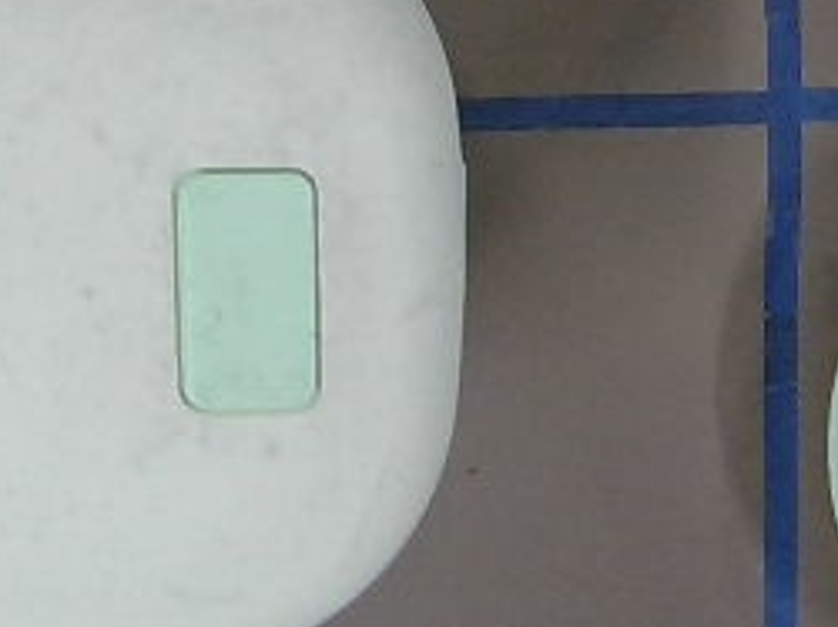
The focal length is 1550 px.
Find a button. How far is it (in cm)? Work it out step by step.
Location: (243, 222)
Opposite edges: (246, 172), (246, 410)
Size in the image = 410 − 172 = 238 px
Physical size ≈ 4.4 cm
Distance = focal length × physical size ÷ size in the image = 1550 × 4.4 ÷ 238 = 28.7 cm
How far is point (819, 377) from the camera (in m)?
0.464
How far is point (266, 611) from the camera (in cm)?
29.2
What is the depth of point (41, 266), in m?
0.279
